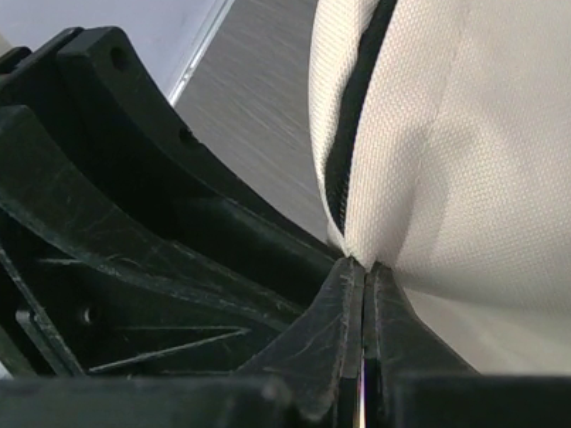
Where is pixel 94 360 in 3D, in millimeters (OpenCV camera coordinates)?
(-54, 42, 186)

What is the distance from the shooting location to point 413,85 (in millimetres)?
132

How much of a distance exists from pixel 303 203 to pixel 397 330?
0.478m

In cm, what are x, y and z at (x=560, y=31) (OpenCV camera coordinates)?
(6.6, -4.4, 13.8)

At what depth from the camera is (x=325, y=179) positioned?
0.141 meters

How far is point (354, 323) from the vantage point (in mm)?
102

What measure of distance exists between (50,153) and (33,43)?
0.555 metres

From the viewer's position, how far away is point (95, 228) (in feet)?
0.545

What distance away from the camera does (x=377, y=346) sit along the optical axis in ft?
0.300

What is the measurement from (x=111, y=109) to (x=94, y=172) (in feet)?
0.071

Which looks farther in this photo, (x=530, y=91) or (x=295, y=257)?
(x=295, y=257)

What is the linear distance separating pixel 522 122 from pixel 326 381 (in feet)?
0.288

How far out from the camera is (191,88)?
69.3cm

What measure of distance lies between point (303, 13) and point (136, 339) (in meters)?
0.494

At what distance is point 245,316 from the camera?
0.582ft

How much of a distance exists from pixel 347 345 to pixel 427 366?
1.4 centimetres

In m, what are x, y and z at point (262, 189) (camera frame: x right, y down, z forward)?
(-0.020, -0.024, 0.608)

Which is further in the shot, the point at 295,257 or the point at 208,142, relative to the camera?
the point at 208,142

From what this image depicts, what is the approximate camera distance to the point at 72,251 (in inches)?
6.30

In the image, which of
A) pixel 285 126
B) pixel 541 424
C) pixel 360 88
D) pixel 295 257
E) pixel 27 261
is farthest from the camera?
pixel 285 126

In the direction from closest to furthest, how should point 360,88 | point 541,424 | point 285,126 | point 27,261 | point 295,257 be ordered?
point 541,424, point 360,88, point 27,261, point 295,257, point 285,126

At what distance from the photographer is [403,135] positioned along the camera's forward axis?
0.132 metres

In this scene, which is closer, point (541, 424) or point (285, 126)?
point (541, 424)
